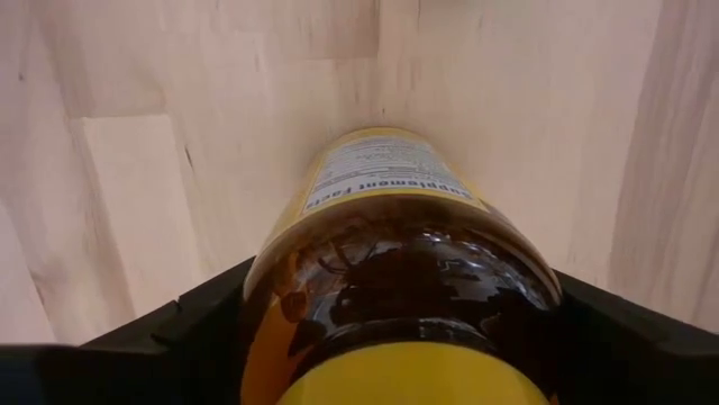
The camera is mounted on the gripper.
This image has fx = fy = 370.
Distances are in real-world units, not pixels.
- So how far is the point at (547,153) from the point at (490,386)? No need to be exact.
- 13 cm
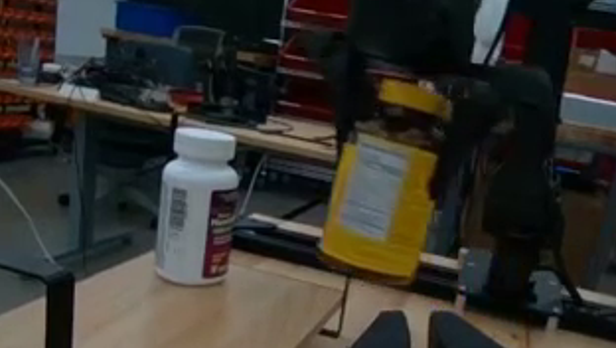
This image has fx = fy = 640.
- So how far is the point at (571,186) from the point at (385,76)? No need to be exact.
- 258 cm
